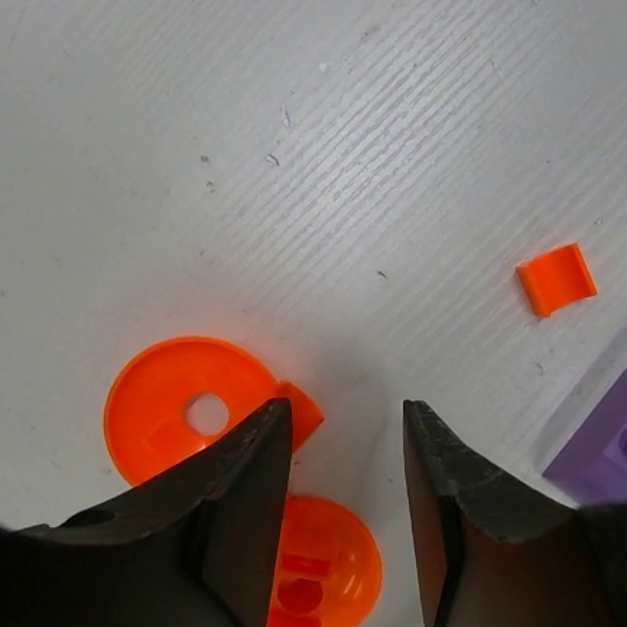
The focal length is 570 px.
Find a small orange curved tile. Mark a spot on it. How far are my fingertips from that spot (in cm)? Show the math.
Where the fingertips would meet: at (343, 412), depth ≈ 14.9 cm
Small orange curved tile: at (556, 278), depth ≈ 15.7 cm
Forward = object depth − fingertip depth = 15.7 − 14.9 = 0.8 cm
Right of the fingertips ≈ 5.9 cm
Down from the fingertips ≈ -3.6 cm
Distance = √(forward² + right² + down²) = √(0.8² + 5.9² + (-3.6)²) = 7.0 cm
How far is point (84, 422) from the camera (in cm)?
16.5
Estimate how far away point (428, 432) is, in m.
0.12
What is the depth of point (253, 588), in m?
0.10
